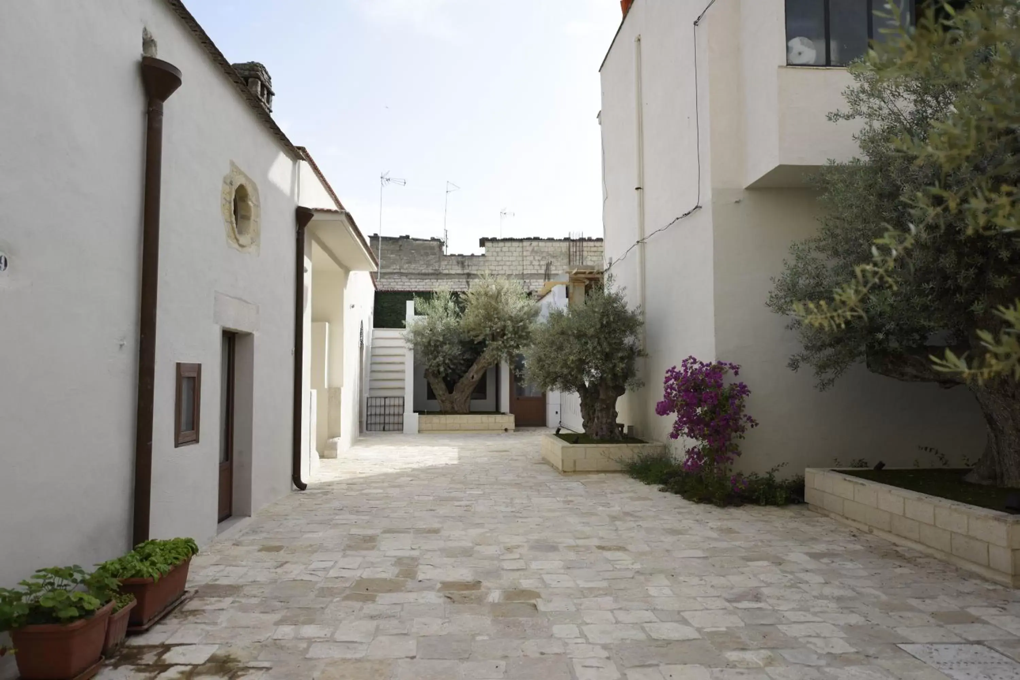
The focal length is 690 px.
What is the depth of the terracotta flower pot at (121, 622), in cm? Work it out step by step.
Endpoints: (127, 594), (109, 657)
Real span ≈ 33.1 cm
Span in the image = √((127 − 109)² + (657 − 594)²) = 66 px
Depth = focal length × real span ÷ span in the image = 690 × 33.1 ÷ 66 = 346.0 cm
